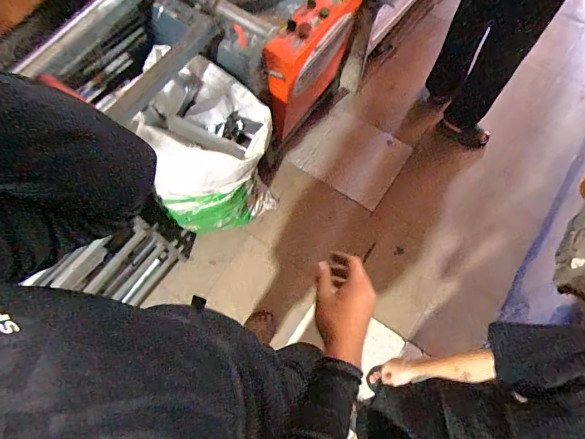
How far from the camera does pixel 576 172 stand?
1.674m

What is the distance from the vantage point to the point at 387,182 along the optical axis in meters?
1.904

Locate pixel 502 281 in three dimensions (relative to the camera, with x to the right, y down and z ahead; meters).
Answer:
(0.940, 0.278, 1.646)

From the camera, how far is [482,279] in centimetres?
170.0

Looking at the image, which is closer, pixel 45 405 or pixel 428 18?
pixel 45 405

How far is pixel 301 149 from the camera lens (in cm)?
202.1

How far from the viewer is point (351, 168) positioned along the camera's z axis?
1951 mm

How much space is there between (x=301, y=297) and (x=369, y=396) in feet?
1.666

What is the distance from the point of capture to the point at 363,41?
177.1 centimetres

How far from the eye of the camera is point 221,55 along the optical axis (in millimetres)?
1231

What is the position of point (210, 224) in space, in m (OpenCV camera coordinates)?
(-0.365, 0.021, 1.625)

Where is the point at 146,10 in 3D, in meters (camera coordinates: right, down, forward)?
(-0.516, -0.734, 1.294)

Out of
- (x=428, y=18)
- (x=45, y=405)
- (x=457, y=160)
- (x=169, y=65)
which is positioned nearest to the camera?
(x=45, y=405)

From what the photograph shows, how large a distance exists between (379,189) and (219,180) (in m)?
0.964

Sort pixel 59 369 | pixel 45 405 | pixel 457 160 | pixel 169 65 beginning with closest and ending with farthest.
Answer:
pixel 45 405, pixel 59 369, pixel 169 65, pixel 457 160

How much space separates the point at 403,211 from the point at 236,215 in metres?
0.824

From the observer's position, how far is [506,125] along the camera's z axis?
1956mm

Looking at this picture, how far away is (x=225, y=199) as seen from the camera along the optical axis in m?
1.457

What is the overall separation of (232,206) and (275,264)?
0.402 m

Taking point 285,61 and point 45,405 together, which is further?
point 285,61

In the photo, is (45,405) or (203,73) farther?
(203,73)

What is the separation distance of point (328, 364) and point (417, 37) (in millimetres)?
2442

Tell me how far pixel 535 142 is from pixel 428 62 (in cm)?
78.6
